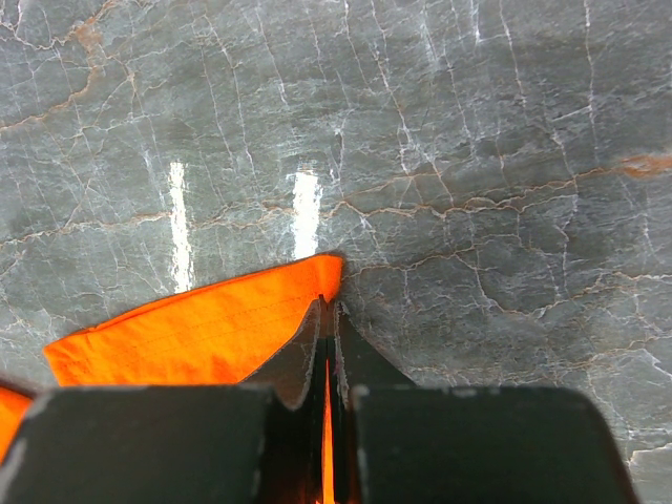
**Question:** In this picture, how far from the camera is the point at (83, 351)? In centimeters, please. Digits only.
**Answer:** 19.7

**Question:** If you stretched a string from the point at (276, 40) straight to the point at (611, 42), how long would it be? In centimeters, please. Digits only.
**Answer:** 9.5

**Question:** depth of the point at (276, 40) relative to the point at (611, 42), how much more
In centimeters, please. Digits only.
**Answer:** 2.6

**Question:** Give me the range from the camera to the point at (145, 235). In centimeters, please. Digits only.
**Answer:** 17.1

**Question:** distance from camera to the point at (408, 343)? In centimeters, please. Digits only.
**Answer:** 14.8

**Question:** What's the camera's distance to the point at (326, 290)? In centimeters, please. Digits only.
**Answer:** 15.0

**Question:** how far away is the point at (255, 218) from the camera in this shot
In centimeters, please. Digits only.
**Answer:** 15.2

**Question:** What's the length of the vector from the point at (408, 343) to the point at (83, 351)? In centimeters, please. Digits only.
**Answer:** 15.7

